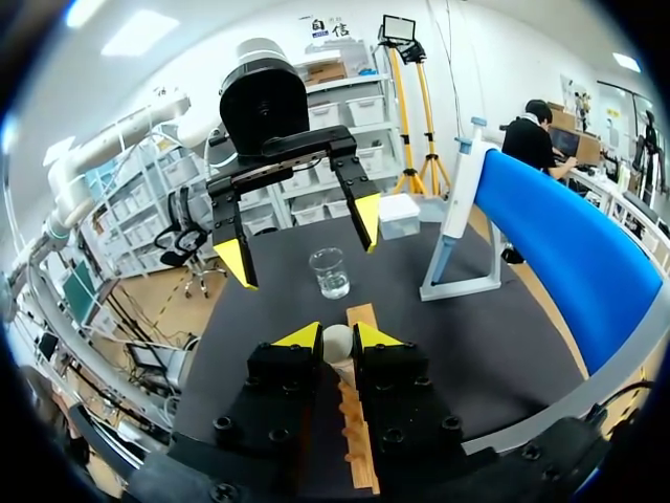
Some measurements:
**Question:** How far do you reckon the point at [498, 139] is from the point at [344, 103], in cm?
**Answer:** Looks like 158 cm.

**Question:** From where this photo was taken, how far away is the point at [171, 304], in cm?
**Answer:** Its depth is about 174 cm.

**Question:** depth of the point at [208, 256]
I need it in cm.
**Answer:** I'd say 220 cm.

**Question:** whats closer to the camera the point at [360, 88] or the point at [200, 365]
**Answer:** It's the point at [200, 365].

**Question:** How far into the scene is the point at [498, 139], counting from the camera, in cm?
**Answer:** I'd say 159 cm.

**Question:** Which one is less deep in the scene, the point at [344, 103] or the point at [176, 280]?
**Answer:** Should be the point at [344, 103].

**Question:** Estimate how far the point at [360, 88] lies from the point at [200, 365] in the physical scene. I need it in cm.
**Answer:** Approximately 230 cm.

